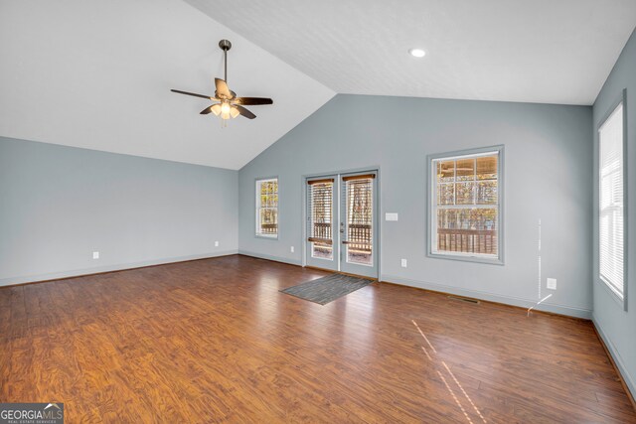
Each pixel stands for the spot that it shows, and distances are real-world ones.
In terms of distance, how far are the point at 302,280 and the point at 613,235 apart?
3975 millimetres

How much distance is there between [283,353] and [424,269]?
9.06 feet

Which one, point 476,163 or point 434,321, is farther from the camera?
point 476,163

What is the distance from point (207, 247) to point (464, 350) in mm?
6260

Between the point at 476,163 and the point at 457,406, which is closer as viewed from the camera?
the point at 457,406

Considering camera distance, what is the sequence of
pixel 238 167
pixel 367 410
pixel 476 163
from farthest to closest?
1. pixel 238 167
2. pixel 476 163
3. pixel 367 410

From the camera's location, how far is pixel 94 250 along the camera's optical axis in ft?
17.4

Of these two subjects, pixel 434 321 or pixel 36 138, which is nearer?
pixel 434 321

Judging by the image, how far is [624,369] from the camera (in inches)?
78.6

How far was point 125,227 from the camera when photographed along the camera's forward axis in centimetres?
568

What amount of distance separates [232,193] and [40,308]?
460 cm

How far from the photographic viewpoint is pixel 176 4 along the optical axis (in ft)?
9.61

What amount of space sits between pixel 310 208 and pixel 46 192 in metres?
4.82

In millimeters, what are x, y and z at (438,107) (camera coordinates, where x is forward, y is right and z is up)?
(4102, 1847, 1596)

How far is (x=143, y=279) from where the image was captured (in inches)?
195

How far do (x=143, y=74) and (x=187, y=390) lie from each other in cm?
406

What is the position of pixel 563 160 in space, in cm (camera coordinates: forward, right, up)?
(318, 292, 61)

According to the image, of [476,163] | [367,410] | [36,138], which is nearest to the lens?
[367,410]

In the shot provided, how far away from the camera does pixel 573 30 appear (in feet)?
6.06

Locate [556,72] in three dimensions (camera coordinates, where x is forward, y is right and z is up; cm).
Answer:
(246, 219, 128)

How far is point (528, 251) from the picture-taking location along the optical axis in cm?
341

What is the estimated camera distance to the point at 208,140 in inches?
230

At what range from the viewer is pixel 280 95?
16.2 feet
